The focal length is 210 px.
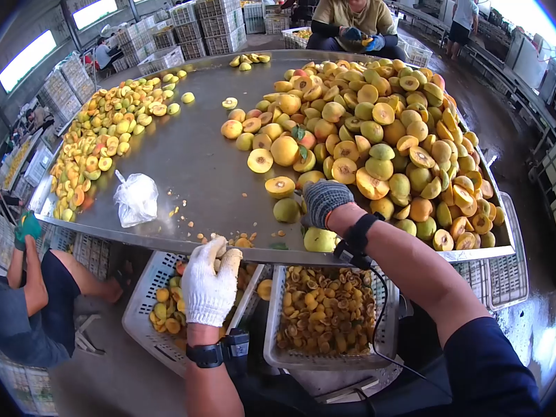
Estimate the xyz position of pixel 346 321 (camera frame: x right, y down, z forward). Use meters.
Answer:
(0.211, 0.348, 0.571)

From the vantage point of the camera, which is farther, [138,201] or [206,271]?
[138,201]

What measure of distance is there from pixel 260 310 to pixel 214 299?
1.642ft

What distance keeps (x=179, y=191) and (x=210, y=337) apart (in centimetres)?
41.4

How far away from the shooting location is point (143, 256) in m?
0.892

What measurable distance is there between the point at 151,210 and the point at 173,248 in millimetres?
136

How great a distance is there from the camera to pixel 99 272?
79.9 centimetres

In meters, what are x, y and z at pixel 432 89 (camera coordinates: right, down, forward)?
(0.402, -0.313, 0.384)

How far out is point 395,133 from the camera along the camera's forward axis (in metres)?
0.439

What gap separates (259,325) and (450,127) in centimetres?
88.1

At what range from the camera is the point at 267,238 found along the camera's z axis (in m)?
0.469

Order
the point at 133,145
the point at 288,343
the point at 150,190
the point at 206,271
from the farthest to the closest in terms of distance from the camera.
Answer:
1. the point at 133,145
2. the point at 288,343
3. the point at 150,190
4. the point at 206,271

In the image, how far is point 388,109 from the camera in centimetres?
42.9

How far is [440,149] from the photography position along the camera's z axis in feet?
1.239

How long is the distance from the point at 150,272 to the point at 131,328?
213 mm

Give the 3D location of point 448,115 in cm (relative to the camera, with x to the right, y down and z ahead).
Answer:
(44.1, -24.6, 38.5)

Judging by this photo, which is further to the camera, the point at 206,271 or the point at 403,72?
the point at 403,72

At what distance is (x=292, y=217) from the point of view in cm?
47.3

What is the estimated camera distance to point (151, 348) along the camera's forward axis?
0.472m

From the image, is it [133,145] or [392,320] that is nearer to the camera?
[392,320]

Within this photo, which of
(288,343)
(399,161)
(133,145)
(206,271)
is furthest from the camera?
(133,145)

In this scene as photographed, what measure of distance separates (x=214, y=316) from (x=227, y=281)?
5.5 cm

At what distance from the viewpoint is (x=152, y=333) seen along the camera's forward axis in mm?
575
